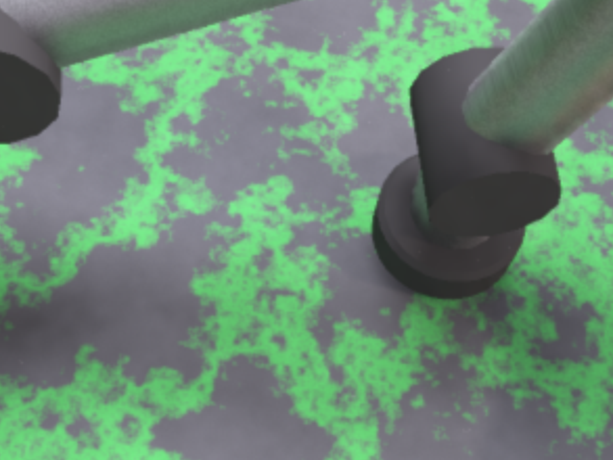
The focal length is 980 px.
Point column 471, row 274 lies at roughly 59.6 cm from the camera.
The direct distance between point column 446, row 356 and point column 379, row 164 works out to 14.3 cm.
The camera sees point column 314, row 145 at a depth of 67.1 cm.
